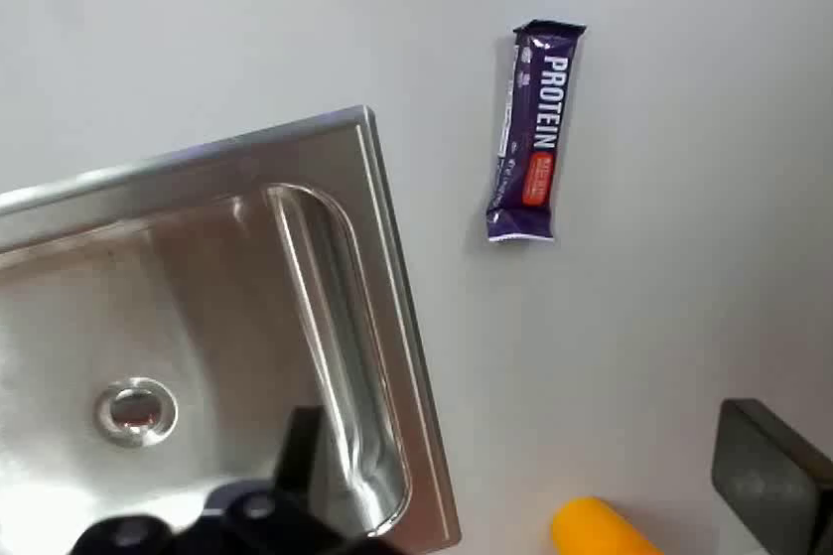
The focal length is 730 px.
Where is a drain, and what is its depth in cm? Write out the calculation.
Position in the image: (137, 403)
Edges: (95, 412), (176, 412)
Apparent span = 176 - 95 = 81 px
Actual span ≈ 6.3 cm
Depth = focal length * actual span / apparent span = 730 * 6.3 / 81 = 56.8 cm
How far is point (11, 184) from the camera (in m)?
0.446
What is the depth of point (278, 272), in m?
0.578
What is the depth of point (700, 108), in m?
0.520
